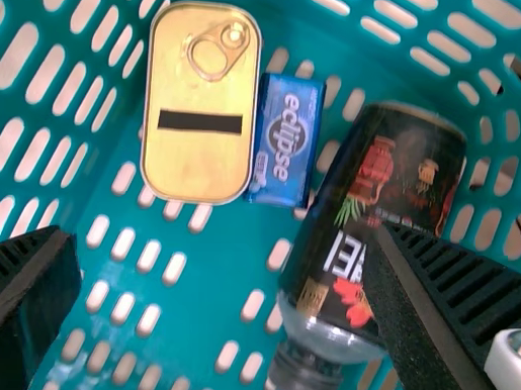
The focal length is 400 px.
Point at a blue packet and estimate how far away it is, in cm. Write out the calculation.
Position in the image: (272, 172)
Opposite edges: (275, 204), (295, 77)
Apparent size = √((295 - 275)² + (204 - 77)²) = 129 px
Real size ≈ 7.5 cm
Depth = focal length · real size / apparent size = 400 · 7.5 / 129 = 23.3 cm
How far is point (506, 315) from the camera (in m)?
0.07
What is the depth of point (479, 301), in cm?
7.9
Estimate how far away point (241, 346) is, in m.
0.26
